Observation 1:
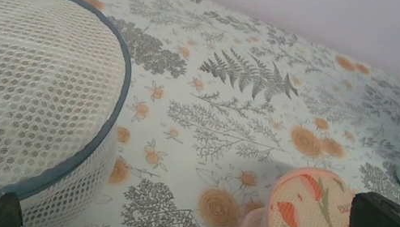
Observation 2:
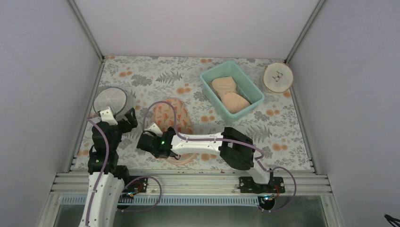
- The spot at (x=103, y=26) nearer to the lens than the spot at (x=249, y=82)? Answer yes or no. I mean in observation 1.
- yes
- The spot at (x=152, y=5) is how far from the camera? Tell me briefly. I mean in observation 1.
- Maybe 51.0 cm.
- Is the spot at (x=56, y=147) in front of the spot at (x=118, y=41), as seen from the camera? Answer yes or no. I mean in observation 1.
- yes
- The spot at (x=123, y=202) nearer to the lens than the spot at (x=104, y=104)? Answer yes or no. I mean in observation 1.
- no
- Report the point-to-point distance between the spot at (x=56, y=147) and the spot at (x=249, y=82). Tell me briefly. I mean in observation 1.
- Roughly 35.7 cm in a straight line.
